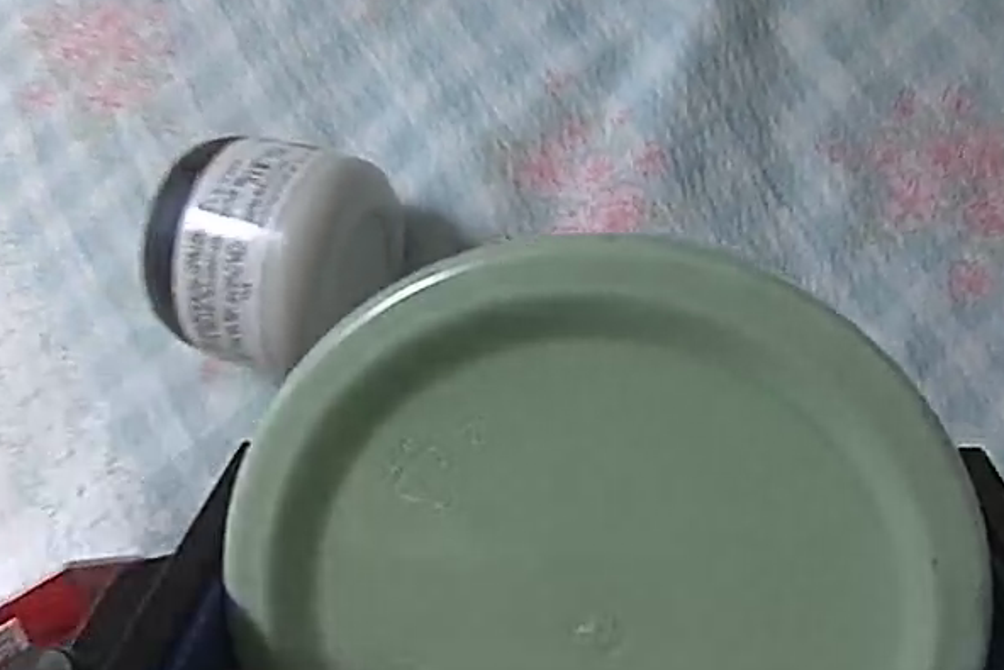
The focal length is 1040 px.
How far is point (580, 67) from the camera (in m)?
0.272
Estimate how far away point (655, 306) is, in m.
0.089
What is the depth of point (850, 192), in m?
0.256
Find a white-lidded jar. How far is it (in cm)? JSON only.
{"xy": [262, 236], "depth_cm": 21.9}
